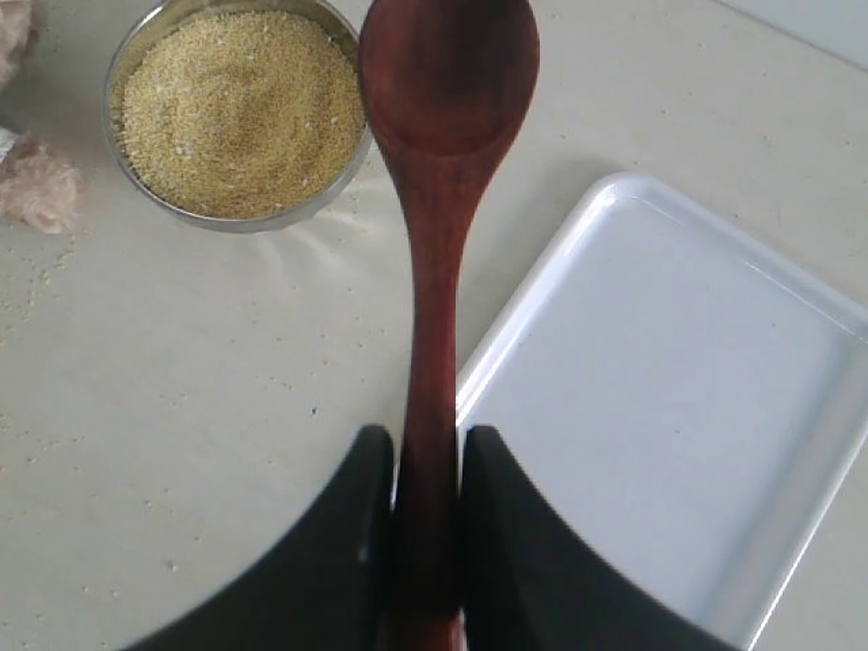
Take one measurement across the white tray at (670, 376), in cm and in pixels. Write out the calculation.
True span ~ 19.8 cm
Opposite edges: (512, 297), (830, 498)
Span in the image = sqrt((830 - 512)**2 + (498 - 297)**2) = 376 px
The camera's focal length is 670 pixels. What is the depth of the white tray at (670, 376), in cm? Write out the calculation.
Depth = focal length * true span / span in the image = 670 * 19.8 / 376 = 35.3 cm
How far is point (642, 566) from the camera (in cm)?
35.2
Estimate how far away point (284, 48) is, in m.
0.373
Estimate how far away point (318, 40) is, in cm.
36.8
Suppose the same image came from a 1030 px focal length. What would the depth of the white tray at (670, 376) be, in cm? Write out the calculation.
Depth = focal length * true span / span in the image = 1030 * 19.8 / 376 = 54.2 cm
